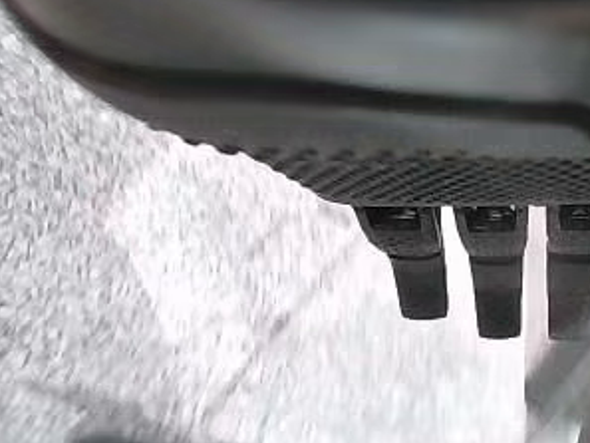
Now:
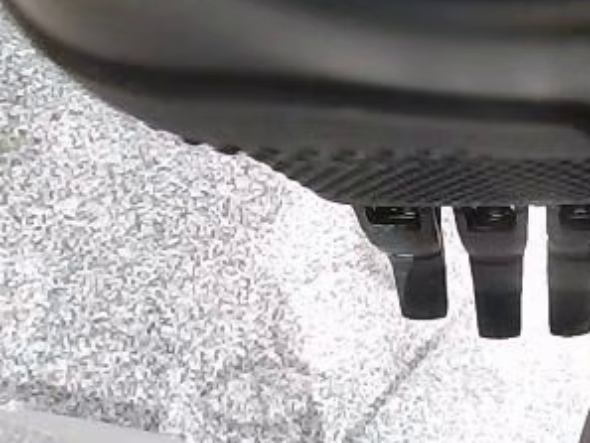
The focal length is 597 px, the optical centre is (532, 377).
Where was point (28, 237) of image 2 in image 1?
out of view
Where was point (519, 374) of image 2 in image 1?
[388, 340]
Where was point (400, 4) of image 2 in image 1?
on the gripper
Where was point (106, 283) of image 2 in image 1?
out of view
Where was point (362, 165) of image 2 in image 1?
on the gripper
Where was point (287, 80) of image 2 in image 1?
on the gripper
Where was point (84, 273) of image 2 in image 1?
out of view
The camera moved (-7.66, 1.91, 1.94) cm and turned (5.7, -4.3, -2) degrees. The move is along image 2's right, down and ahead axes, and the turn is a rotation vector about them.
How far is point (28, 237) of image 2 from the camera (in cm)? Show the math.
Same point in image 1: out of view, so can't triangulate
Depth ≈ 42.8 cm
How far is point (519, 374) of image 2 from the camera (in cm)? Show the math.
Same point in image 1: (388, 340)
Lens distortion: small
Without the rotation = (388, 340) rotated by (-5.7, 4.3, 2) degrees = (435, 395)
Disparity in x = 435 - 519 = -84 px
Pixels from centre = 435 - 532 = -97 px
Depth = (focal length · move right - pixels from centre · move ahead) / disparity = (597 · (-7.66) - (-97) · 1.94) / (-84) = (-4573.02 - (-188.18)) / (-84) = -4384.84 / (-84) = 52.2 cm
